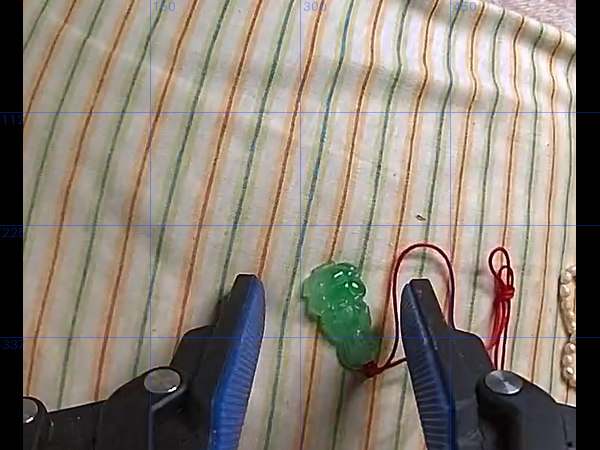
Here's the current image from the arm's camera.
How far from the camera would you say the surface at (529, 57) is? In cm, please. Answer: 16.2
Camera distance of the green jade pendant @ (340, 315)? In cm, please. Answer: 13.1
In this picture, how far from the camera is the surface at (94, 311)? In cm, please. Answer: 11.5
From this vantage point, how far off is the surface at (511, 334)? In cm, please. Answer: 14.3
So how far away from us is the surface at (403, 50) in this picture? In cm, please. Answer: 14.7
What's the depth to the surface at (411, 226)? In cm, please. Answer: 14.0
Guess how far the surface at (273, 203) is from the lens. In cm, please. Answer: 13.0
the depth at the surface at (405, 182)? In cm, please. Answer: 14.1
